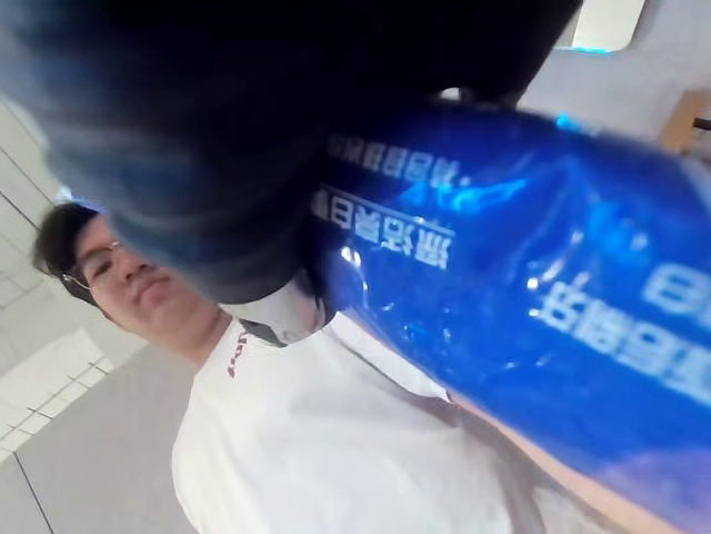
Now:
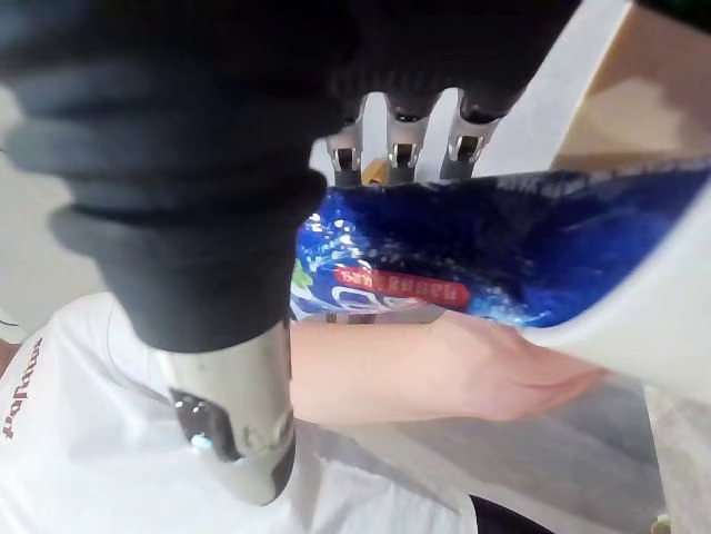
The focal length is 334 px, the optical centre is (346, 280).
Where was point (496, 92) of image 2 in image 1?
on the gripper
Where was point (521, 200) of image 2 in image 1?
moved
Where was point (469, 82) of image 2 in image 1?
on the gripper
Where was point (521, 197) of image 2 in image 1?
moved
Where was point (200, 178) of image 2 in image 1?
on the gripper
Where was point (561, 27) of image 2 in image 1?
on the gripper
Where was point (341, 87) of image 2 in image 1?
on the gripper
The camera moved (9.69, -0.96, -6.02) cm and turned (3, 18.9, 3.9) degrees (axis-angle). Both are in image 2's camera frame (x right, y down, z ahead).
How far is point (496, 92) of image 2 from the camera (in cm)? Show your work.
Match in image 1: it moves with the camera, so can't triangulate
Depth ≈ 7.3 cm
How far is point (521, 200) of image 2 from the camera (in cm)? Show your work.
Match in image 1: it moved, so can't triangulate
Depth ≈ 9.5 cm
